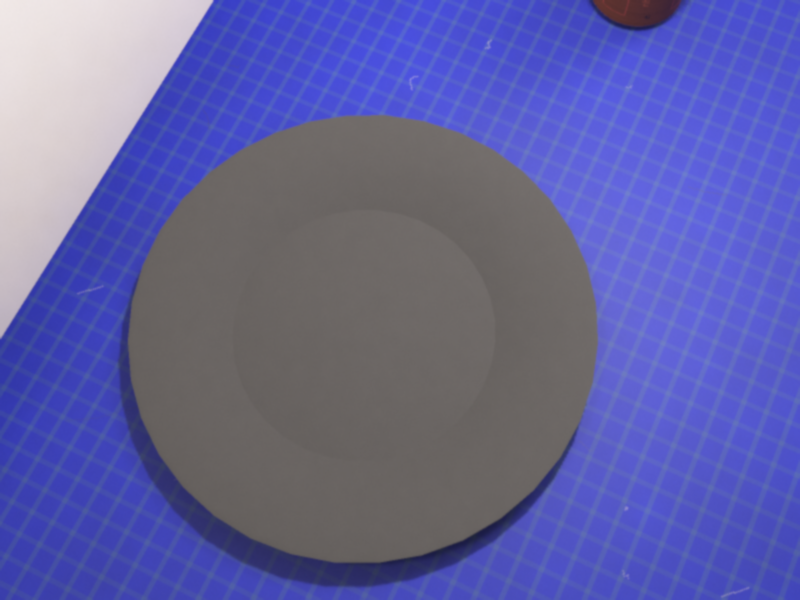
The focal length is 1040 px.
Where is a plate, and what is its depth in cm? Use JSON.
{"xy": [363, 338], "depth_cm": 52.5}
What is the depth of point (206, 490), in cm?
49.0
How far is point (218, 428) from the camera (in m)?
0.505
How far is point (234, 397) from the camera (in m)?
0.515
